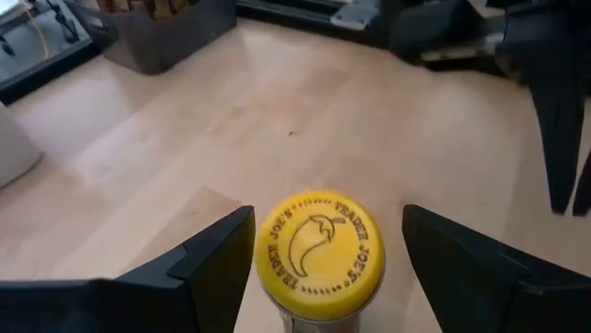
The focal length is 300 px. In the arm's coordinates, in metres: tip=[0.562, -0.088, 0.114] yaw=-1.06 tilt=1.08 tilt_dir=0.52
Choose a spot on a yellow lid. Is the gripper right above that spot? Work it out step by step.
Yellow lid: at (319, 251)
Spot straight below the gripper: (325, 221)
Error right in the picture: about -0.003 m
Error up in the picture: about -0.016 m
Picture right, in the arm's axes = (cos(yaw), sin(yaw)) = (cos(-1.06), sin(-1.06)) = (0.489, -0.872)
Picture up, in the arm's axes = (-sin(yaw), cos(yaw)) = (0.872, 0.489)
Move = error right * picture right + error up * picture up = -0.003 * (0.489, -0.872) + (-0.016) * (0.872, 0.489) = (-0.015, -0.005) m
Goal = tip + move = (0.562, -0.088) + (-0.015, -0.005) = (0.547, -0.093) m
Distance to move = sqrt((-0.015)^2 + (-0.005)^2) = 0.016 m
Lined up (within 0.02 m)? 0.016 < 0.02, so yes
